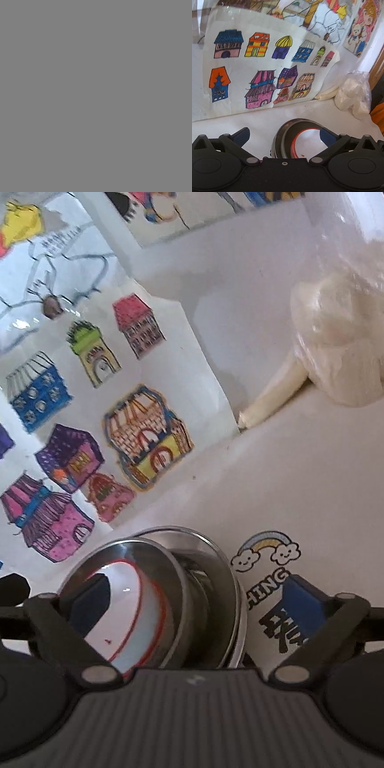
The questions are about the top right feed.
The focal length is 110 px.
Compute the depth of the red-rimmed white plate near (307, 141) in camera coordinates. 19.6 cm from the camera.
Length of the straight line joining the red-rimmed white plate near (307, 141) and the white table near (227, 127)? Somewhere around 17.7 cm.
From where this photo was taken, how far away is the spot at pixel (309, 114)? 35.7 cm.
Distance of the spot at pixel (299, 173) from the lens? Somewhere near 4.7 cm.
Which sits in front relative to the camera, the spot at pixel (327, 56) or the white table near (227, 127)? The nearer one is the white table near (227, 127).
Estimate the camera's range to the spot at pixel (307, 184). Looks like 3.9 cm.
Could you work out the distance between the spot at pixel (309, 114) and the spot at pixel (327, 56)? Best guess: 19.5 cm.
